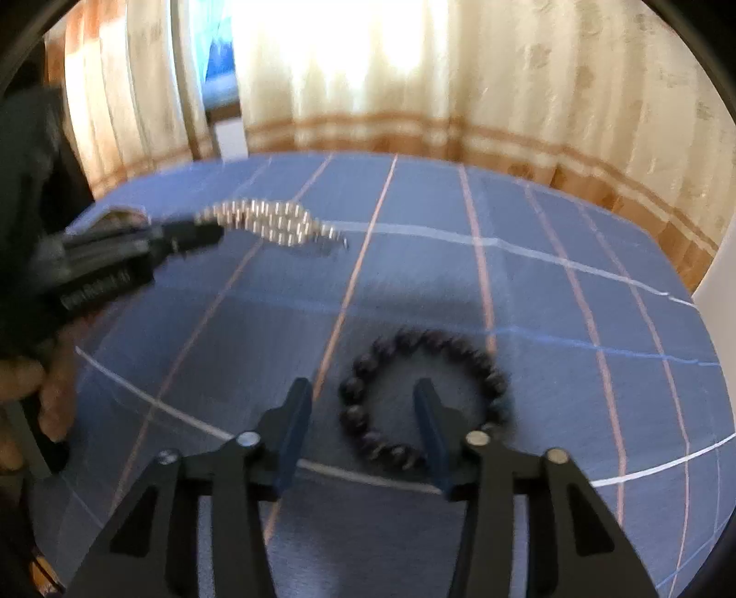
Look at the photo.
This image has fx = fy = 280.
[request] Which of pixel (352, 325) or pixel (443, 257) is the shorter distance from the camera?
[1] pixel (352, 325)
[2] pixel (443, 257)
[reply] [1]
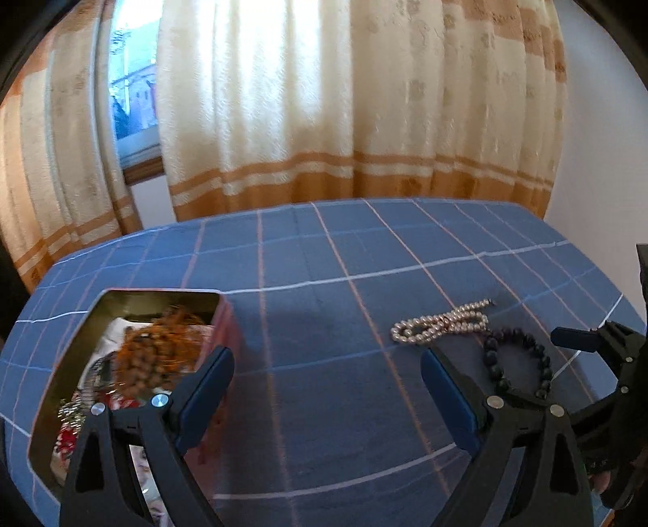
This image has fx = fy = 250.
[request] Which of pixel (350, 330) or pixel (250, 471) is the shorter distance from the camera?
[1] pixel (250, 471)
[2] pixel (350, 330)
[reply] [1]
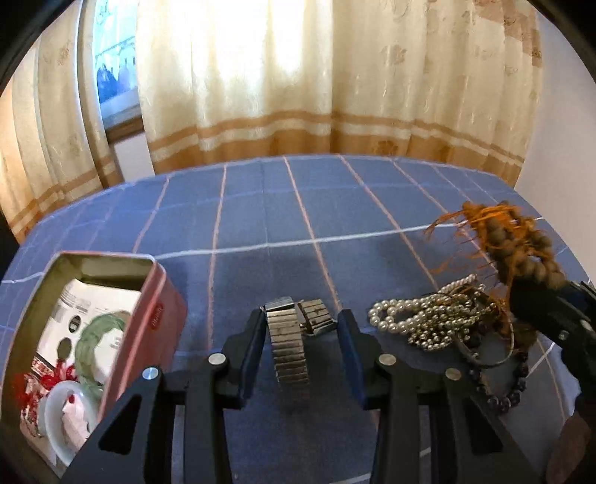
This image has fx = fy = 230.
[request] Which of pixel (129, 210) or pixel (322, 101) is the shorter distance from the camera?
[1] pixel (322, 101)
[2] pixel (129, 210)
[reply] [2]
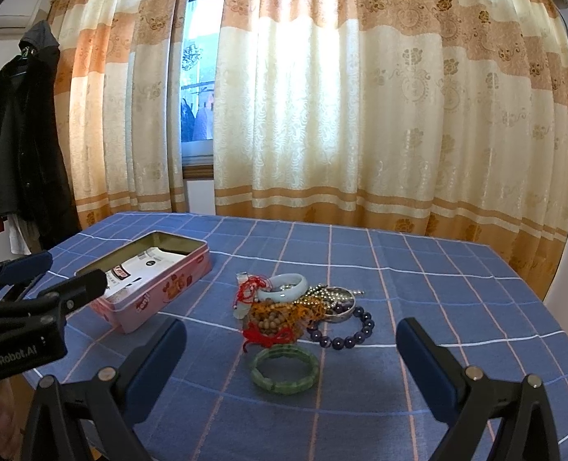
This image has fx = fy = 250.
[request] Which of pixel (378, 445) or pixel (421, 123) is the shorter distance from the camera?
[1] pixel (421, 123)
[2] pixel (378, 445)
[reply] [2]
